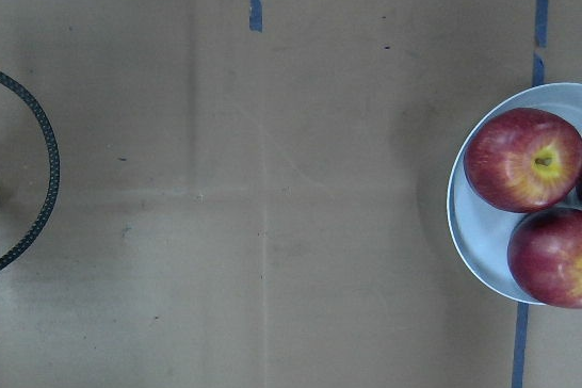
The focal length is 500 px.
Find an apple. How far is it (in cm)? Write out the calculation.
Position in the image: (523, 156)
Opposite edges: (522, 108), (522, 212)
Size in the image = 212 - 108 = 104 px
Actual size ~ 7.7 cm
Depth = focal length * actual size / size in the image = 500 * 7.7 / 104 = 37.0 cm
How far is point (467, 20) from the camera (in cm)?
40.5
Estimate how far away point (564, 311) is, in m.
0.445
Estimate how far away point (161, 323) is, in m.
0.443
